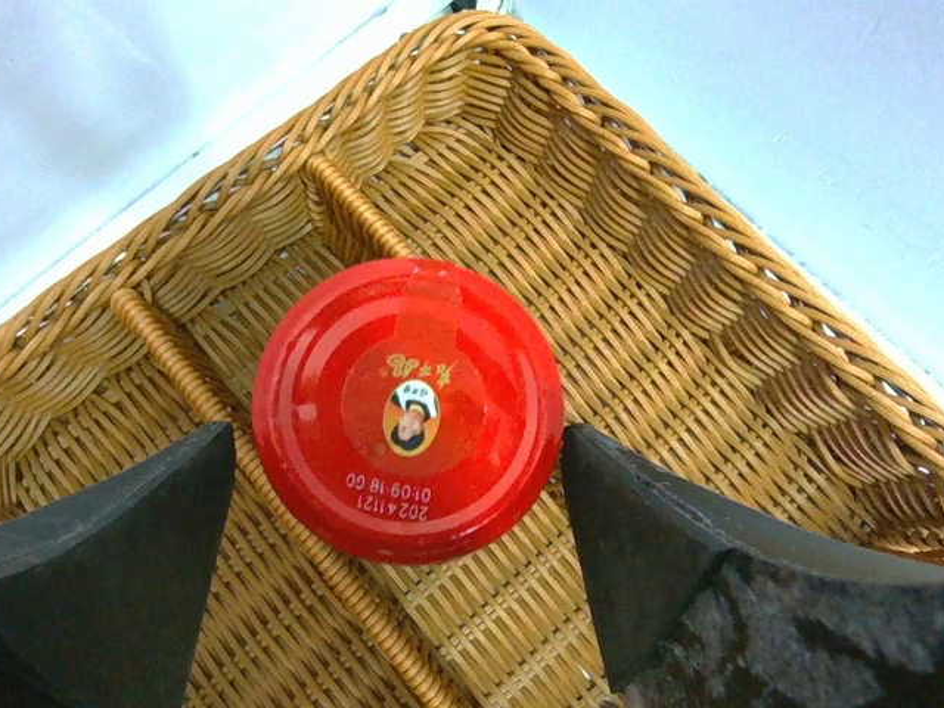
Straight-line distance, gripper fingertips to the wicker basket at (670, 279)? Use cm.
17.4 cm in a straight line.

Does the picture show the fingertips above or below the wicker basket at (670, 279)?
In the picture, the fingertips are below the wicker basket at (670, 279).

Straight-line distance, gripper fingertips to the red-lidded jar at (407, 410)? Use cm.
2.3 cm in a straight line.

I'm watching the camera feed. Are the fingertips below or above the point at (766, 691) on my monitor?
The fingertips appear above the point at (766, 691) in the photo.

